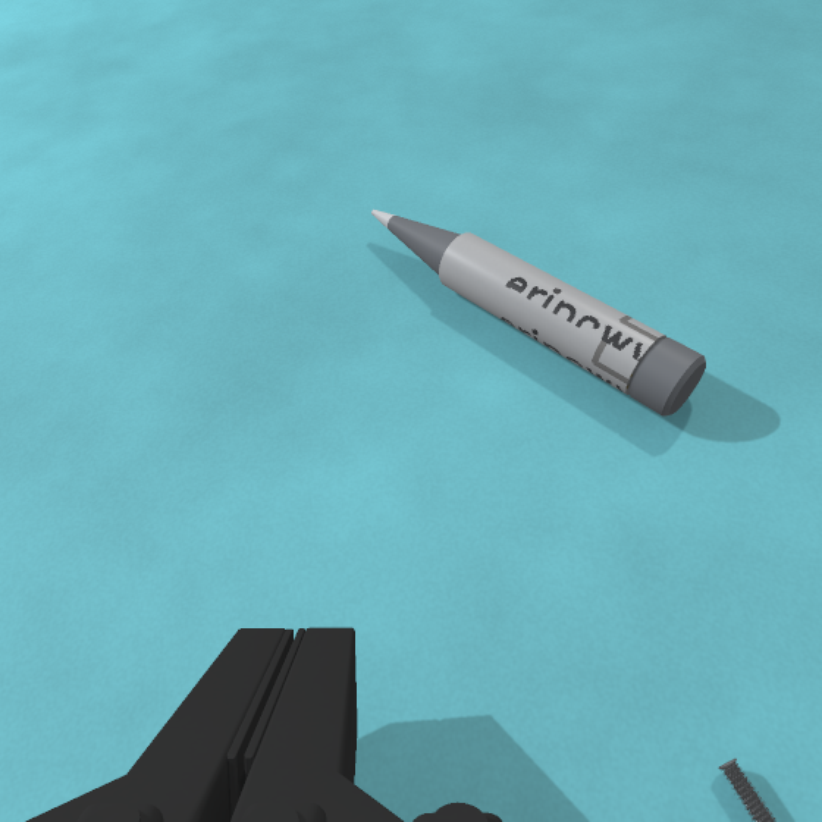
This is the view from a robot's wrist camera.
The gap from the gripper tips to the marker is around 0.085 m.
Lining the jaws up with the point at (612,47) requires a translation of 0.086 m to the right and 0.155 m up.
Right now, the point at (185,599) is 0.033 m from the gripper tips.
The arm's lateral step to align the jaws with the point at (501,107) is 0.045 m to the right.
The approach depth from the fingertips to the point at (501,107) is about 0.126 m.
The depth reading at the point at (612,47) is 0.221 m.
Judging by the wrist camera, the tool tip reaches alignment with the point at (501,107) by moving up.
